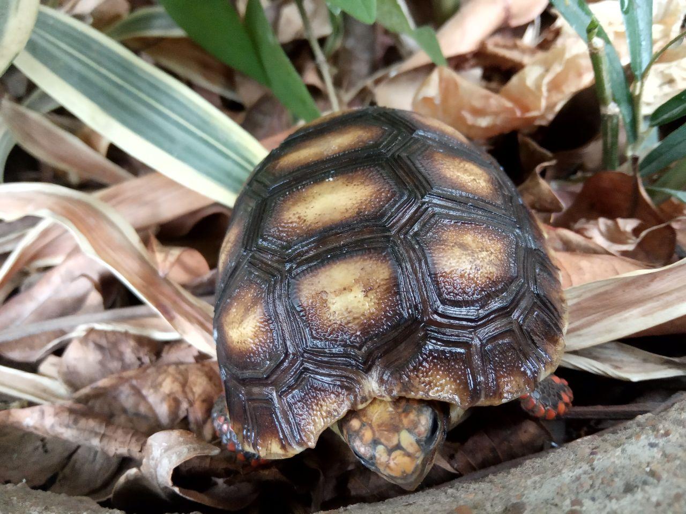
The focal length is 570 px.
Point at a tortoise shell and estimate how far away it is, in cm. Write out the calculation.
Pixel: (379, 280)
Opposite edges: (217, 343), (533, 220)
Apparent size = sqrt((533 - 217)**2 + (343 - 220)**2) = 339 px
Physical size ~ 8.4 cm
Depth = focal length * physical size / apparent size = 570 * 8.4 / 339 = 14.1 cm
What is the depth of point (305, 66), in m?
0.256
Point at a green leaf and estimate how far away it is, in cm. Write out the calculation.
Pixel: (138, 107)
Opposite edges: (31, 36), (245, 178)
Apparent size = sqrt((245 - 31)**2 + (178 - 36)**2) = 257 px
Physical size ~ 8.8 cm
Depth = focal length * physical size / apparent size = 570 * 8.8 / 257 = 19.5 cm
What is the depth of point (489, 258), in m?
0.142
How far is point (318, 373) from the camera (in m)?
0.137
